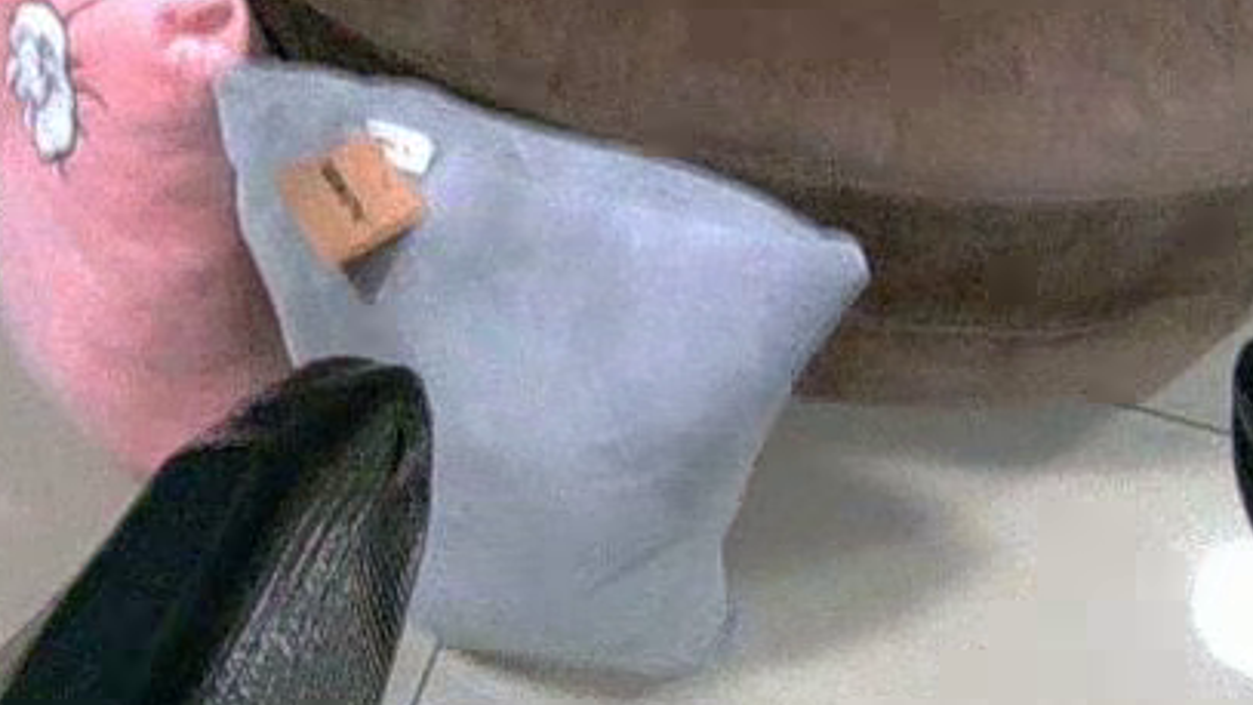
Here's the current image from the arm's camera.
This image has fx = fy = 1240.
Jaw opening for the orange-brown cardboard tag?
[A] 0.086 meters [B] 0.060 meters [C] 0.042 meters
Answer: [C]
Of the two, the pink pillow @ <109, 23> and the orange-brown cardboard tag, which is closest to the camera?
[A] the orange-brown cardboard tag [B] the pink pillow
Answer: [A]
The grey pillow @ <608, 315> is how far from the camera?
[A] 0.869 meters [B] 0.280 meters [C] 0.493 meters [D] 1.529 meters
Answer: [C]
